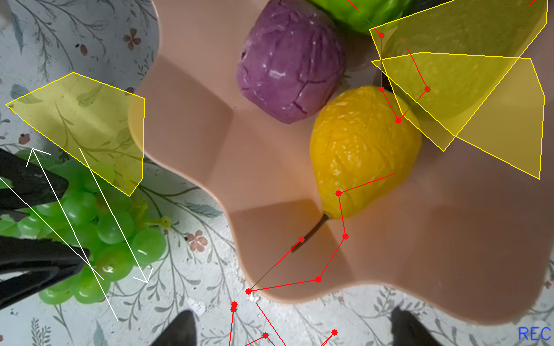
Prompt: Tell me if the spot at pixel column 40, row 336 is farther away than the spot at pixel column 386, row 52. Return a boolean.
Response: true

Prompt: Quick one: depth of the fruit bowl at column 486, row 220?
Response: around 14 centimetres

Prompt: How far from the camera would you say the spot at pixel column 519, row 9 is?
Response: around 11 centimetres

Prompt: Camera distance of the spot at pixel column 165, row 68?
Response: around 16 centimetres

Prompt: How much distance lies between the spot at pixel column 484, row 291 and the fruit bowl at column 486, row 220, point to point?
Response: around 3 centimetres

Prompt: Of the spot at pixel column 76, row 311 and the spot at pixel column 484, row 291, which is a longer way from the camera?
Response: the spot at pixel column 76, row 311

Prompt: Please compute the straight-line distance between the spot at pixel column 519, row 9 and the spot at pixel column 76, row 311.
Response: around 33 centimetres

